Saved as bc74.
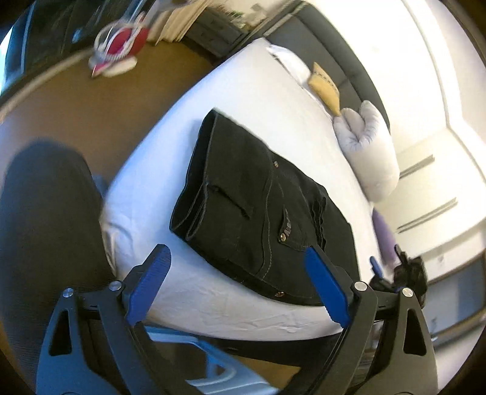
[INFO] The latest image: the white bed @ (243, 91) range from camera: 538 millimetres
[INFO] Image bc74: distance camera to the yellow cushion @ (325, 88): 1331 millimetres
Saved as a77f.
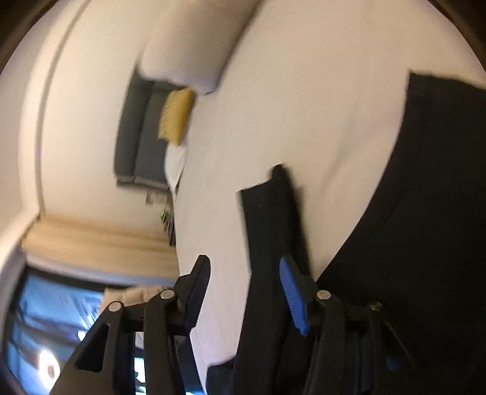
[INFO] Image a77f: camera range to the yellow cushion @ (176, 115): 997 millimetres
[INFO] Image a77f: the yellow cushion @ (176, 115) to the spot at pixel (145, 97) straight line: 577 millimetres
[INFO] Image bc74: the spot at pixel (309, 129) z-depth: 886 millimetres
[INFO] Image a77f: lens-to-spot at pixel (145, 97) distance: 1189 millimetres
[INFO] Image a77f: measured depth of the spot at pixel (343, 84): 121 millimetres
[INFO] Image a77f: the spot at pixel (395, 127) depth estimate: 80 millimetres
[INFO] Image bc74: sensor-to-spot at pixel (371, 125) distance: 1081 millimetres
